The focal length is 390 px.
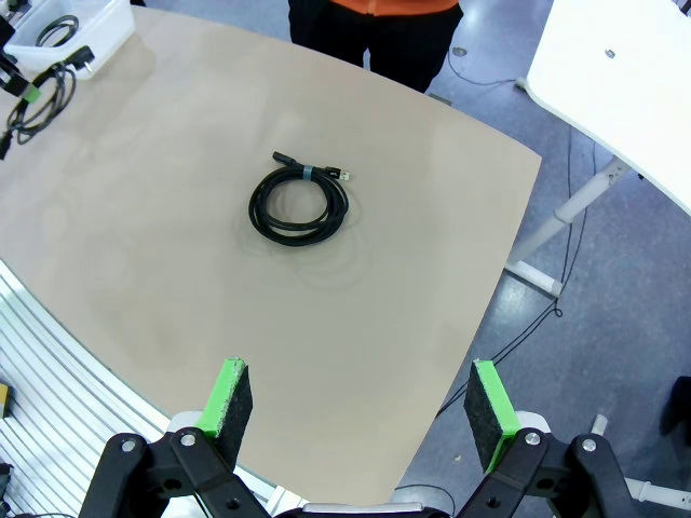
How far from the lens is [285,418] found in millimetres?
442

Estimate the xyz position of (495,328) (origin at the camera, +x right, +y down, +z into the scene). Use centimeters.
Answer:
(55.5, 22.8, 137.8)

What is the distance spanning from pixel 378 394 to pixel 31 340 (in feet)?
2.23

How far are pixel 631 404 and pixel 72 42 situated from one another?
2.12 metres

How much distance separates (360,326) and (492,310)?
1067 mm

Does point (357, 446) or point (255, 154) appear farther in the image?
point (255, 154)

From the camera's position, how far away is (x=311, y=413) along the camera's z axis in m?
0.45

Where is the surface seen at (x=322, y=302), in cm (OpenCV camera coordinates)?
(-3.0, 4.4, 48.5)

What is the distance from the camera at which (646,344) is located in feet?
4.43

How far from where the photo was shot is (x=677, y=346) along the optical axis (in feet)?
4.41

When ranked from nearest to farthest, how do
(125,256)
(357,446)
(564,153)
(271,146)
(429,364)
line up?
(357,446)
(429,364)
(125,256)
(271,146)
(564,153)

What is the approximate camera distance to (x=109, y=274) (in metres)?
0.49

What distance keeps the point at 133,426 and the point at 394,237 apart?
0.53 m

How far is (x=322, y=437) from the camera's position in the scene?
17.17 inches

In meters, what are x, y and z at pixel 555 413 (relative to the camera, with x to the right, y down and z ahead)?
(0.800, 0.560, 1.277)

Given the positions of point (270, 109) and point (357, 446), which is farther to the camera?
point (270, 109)

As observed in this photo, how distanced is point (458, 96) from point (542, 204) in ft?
2.13

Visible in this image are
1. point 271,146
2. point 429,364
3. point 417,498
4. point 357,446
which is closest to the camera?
point 357,446

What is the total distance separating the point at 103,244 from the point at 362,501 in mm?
502

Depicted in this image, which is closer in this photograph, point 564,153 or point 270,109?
point 270,109

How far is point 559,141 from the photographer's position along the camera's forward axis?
164.1 cm

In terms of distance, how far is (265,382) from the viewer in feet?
1.49

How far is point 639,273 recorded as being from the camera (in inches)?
56.99
